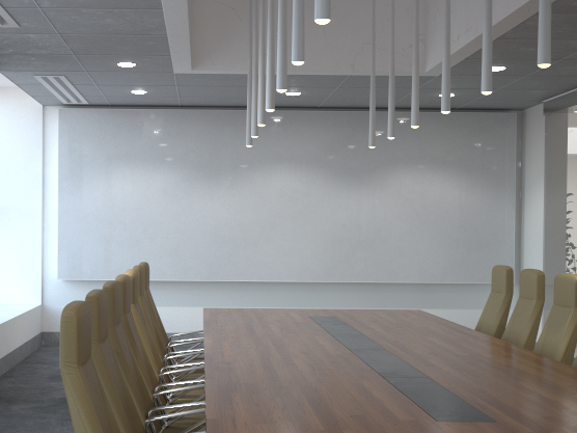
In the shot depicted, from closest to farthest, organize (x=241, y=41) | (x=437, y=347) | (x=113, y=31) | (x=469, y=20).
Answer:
(x=437, y=347)
(x=113, y=31)
(x=469, y=20)
(x=241, y=41)

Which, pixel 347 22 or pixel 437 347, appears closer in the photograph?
pixel 437 347

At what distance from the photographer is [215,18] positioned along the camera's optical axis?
10.3 m

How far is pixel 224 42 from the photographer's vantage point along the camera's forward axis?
33.7 ft

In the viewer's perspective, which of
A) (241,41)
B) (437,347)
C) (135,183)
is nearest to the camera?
(437,347)

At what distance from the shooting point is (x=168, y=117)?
13.2 m

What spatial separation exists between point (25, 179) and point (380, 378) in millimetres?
9106

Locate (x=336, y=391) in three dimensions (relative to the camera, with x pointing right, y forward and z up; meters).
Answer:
(0.25, 4.79, -0.91)

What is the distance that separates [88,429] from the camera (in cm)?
375

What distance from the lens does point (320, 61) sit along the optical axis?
10376 mm

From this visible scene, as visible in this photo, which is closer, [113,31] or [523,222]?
[113,31]

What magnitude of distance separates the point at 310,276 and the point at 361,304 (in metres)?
0.90

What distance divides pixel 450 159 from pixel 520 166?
1.10 m

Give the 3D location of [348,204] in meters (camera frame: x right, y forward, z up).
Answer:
(0.85, 13.41, 0.18)

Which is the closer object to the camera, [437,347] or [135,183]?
[437,347]

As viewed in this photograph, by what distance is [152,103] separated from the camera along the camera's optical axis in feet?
42.6

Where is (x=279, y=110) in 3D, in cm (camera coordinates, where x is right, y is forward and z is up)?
(-13, 1333, 152)

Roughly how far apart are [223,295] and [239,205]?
1.35 m

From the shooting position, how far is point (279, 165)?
1332cm

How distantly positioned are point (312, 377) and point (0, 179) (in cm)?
909

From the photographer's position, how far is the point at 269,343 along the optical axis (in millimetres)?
6774

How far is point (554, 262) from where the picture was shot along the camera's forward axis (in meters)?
12.4

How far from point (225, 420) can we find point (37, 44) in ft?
19.1
